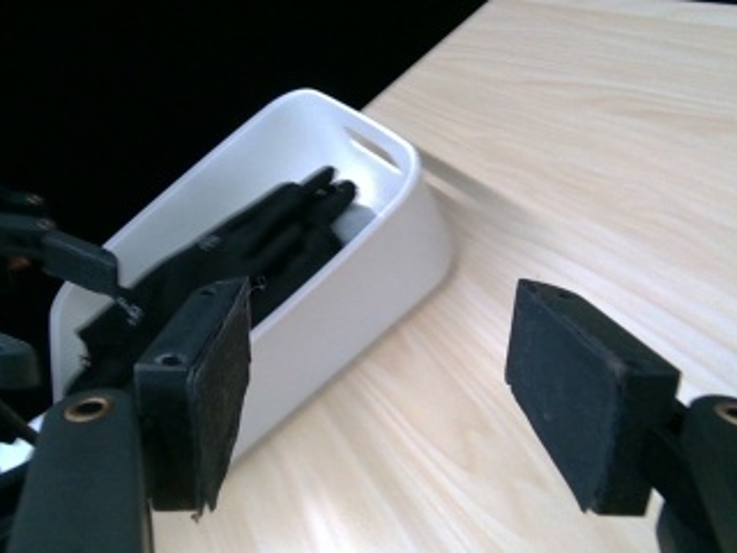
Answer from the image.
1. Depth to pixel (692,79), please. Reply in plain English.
It's 363 millimeters away.
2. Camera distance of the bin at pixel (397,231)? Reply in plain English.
It's about 286 millimeters away.
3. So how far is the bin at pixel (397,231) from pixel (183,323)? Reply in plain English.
About 214 millimeters.
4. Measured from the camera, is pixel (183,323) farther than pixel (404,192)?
no
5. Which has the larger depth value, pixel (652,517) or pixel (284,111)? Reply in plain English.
Pixel (284,111), it's more distant.
